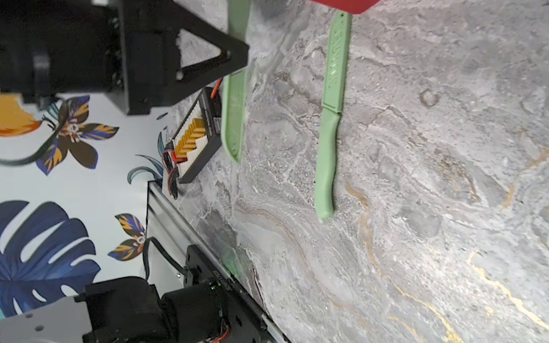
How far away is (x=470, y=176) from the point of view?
0.637ft

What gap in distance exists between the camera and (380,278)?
0.254 meters

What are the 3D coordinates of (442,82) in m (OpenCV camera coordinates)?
(0.108, -0.053, 0.208)

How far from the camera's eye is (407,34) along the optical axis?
22.8 centimetres

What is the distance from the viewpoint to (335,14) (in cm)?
27.7

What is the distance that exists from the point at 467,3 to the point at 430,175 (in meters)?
0.101

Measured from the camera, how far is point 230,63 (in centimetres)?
28.6

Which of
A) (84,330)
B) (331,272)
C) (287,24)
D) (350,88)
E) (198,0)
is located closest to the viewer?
(350,88)

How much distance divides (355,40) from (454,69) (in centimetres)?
9.0

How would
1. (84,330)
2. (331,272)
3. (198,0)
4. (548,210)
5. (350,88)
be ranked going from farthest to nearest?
1. (198,0)
2. (84,330)
3. (331,272)
4. (350,88)
5. (548,210)

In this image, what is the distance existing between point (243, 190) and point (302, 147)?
0.388 feet

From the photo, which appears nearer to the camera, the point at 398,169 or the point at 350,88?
the point at 398,169

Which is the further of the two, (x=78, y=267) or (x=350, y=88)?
(x=78, y=267)

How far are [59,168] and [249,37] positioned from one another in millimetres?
387

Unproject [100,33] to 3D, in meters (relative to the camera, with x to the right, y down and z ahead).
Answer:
(-0.102, -0.078, 0.231)

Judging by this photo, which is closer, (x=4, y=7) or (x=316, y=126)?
(x=4, y=7)

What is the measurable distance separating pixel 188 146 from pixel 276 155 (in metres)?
0.175

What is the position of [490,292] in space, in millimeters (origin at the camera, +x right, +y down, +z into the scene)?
(128, 67, 187)

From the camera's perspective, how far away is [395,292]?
0.243 metres

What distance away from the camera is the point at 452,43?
202 mm

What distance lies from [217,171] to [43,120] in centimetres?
28.9

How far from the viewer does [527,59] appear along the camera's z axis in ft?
0.547

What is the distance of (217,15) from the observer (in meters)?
0.456
